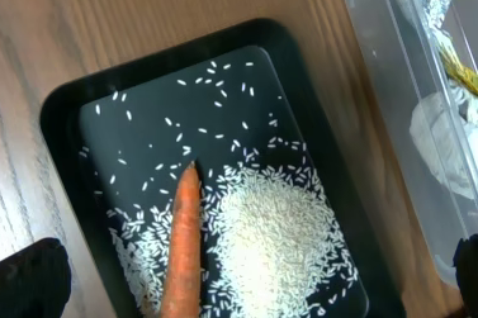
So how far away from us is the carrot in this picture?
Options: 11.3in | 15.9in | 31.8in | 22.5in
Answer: 11.3in
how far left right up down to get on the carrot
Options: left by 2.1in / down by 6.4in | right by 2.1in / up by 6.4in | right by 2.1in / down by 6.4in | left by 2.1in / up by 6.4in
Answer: left by 2.1in / down by 6.4in
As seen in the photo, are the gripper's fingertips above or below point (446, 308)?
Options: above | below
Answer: above
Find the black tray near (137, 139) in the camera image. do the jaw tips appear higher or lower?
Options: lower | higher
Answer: lower
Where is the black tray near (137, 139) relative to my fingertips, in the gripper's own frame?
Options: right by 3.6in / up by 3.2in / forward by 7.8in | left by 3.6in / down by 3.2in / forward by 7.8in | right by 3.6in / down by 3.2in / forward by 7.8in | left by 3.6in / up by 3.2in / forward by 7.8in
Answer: left by 3.6in / down by 3.2in / forward by 7.8in
